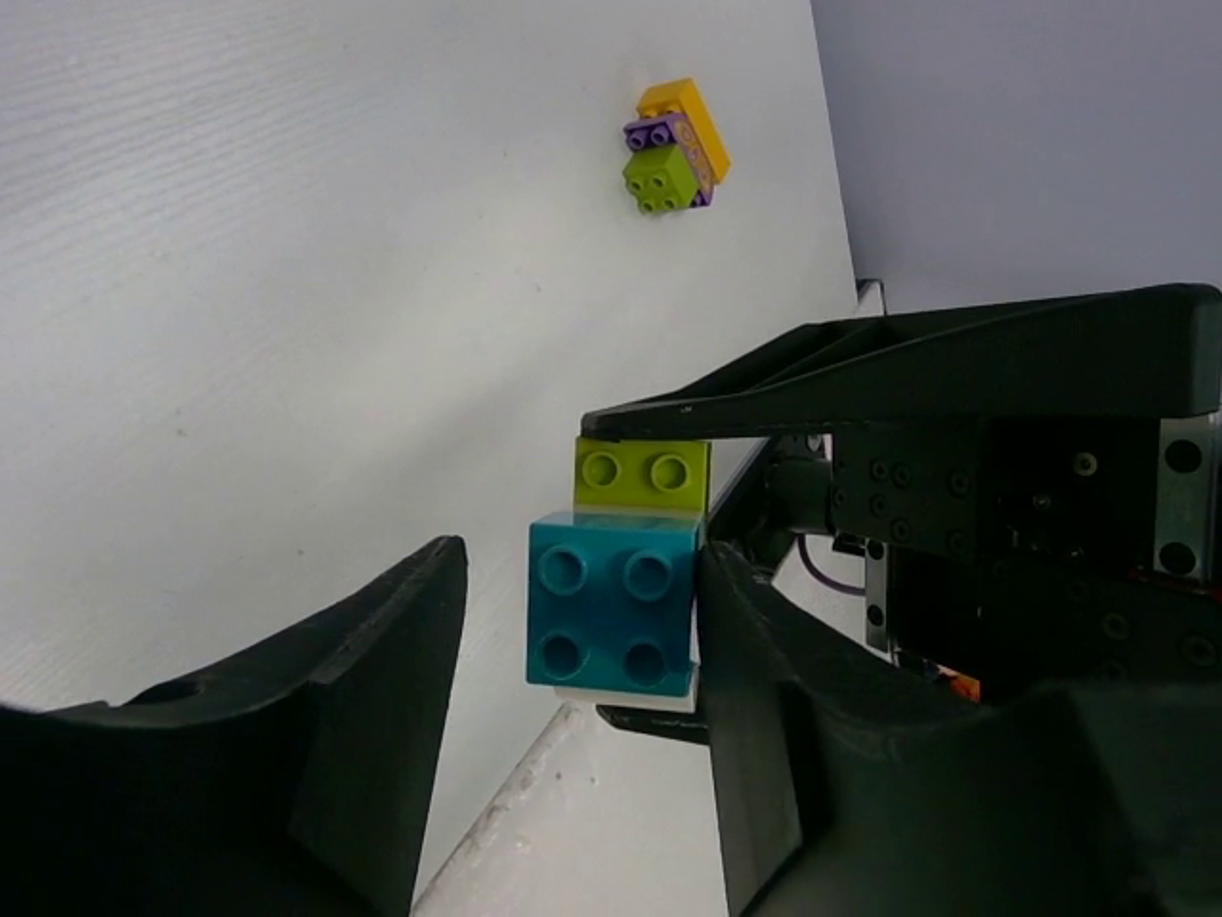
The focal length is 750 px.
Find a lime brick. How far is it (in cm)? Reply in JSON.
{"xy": [634, 476], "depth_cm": 17.3}
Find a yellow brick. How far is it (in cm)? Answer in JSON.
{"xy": [673, 96], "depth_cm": 43.1}
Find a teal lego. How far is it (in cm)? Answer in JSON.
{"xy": [613, 574], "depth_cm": 14.0}
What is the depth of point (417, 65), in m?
0.326
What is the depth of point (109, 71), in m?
0.238
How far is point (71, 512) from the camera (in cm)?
24.3
